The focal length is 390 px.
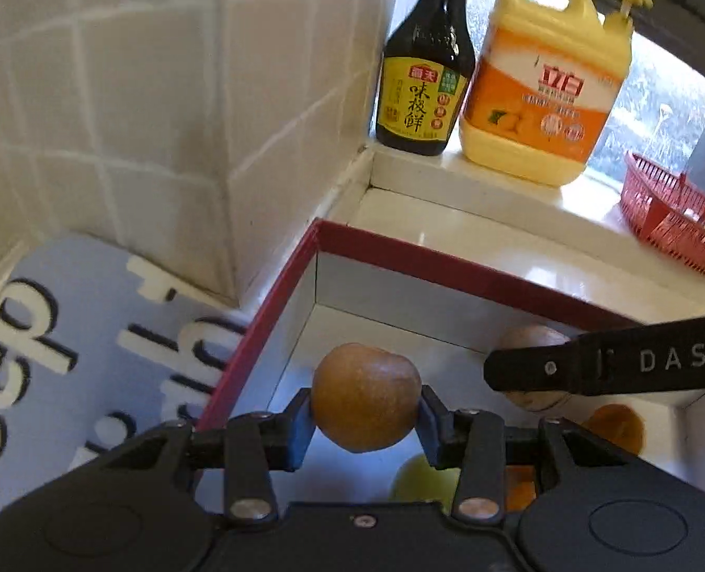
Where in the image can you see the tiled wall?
(127,94)

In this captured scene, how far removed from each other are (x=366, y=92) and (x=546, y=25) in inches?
7.40

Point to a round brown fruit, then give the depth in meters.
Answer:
[365, 397], 0.120 meters

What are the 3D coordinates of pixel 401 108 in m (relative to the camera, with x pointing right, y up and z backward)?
(0.048, 0.173, -0.355)

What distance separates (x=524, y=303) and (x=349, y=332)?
0.103m

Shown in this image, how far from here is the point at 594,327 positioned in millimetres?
205

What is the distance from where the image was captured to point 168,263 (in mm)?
199

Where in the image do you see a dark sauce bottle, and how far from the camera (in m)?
[428,68], 0.321 m

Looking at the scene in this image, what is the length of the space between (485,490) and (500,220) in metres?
0.370

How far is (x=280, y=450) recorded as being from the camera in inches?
3.70

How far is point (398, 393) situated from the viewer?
0.122 metres

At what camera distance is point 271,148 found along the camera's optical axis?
0.184 m

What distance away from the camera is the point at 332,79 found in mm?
224

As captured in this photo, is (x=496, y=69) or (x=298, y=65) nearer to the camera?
(x=298, y=65)

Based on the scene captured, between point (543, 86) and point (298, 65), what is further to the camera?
point (543, 86)

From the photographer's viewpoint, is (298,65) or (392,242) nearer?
(298,65)

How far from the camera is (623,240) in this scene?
0.358 metres

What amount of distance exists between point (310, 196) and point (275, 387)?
0.424 feet

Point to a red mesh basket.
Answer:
(676, 219)

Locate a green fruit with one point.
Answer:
(425, 480)

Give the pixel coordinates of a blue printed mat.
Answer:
(64, 355)

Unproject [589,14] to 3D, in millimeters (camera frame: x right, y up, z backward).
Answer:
(230, 265, -265)

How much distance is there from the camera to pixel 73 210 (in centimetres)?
19.4
